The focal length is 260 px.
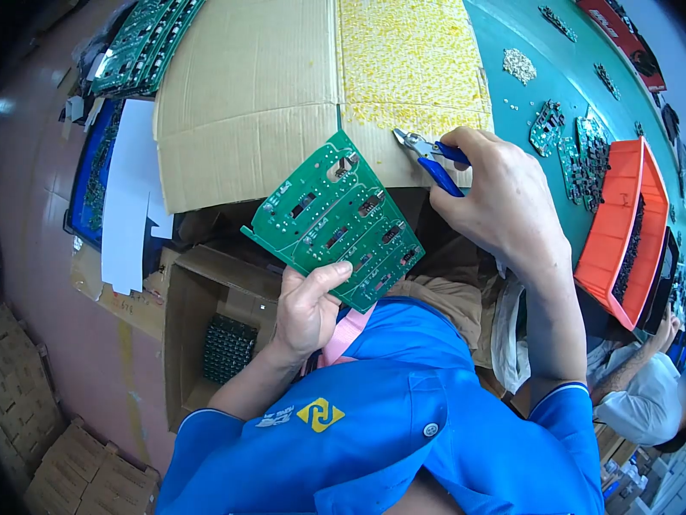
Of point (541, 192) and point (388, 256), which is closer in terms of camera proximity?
point (541, 192)

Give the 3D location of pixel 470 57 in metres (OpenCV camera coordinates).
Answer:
(0.145, -0.243, 0.219)

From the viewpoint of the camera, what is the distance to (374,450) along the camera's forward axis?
0.414ft

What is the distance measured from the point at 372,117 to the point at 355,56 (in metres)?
0.08

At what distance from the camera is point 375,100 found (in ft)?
0.76

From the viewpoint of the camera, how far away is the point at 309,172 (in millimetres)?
192

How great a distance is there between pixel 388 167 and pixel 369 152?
2.3 cm

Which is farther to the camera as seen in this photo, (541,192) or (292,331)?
(292,331)

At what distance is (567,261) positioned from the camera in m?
0.15

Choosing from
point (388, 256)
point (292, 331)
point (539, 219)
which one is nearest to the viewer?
point (539, 219)

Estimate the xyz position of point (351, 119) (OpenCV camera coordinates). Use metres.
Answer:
(0.007, -0.136, 0.235)

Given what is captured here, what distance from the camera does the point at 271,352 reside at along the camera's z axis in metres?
0.25

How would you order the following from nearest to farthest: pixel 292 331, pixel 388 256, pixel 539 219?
pixel 539 219, pixel 292 331, pixel 388 256

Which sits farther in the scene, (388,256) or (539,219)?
(388,256)

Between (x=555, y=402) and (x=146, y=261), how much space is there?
837 mm

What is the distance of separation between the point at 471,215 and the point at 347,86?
0.576 ft

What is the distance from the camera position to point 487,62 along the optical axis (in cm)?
22.2

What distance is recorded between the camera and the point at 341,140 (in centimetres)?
18.8

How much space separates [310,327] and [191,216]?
57.4 centimetres

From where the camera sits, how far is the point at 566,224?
27.4 centimetres

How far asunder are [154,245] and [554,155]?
859 millimetres

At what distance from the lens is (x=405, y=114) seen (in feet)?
0.77

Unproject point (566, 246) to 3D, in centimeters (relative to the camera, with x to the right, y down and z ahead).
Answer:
(17.2, -1.2, 15.0)
